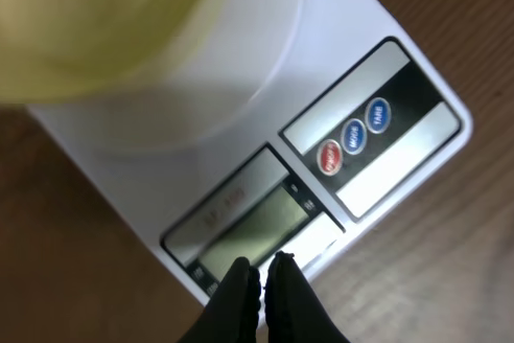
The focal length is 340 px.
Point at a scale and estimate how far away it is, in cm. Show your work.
Location: (293, 178)
Edge pixels: (132, 227), (384, 9)
Span in pixels = √((384 - 132)² + (227 - 9)²) = 333 px
Actual span ≈ 15.0 cm
Distance = focal length × actual span / span in pixels = 340 × 15.0 / 333 = 15.3 cm
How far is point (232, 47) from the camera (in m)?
0.139
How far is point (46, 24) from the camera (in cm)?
13.2
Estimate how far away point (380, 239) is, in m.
0.170
